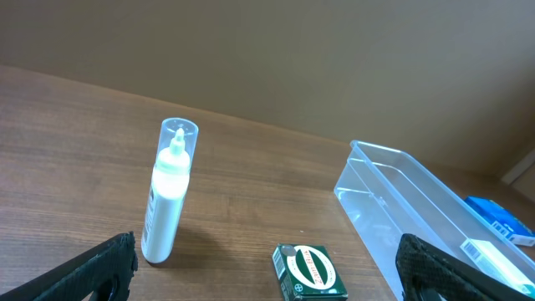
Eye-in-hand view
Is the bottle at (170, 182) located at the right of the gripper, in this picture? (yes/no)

No

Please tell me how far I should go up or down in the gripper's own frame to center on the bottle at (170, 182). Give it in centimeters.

4.7 cm down

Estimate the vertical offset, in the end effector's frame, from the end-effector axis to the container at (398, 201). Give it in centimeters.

13.8 cm down

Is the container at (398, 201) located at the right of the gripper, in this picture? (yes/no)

Yes

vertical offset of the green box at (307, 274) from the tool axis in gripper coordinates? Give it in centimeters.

16.4 cm down

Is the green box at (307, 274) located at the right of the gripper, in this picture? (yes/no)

Yes

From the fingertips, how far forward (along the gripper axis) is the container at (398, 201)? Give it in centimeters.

21.1 cm

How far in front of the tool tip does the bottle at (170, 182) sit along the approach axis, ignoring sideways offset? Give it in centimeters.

11.4 cm

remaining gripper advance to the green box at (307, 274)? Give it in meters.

0.123 m

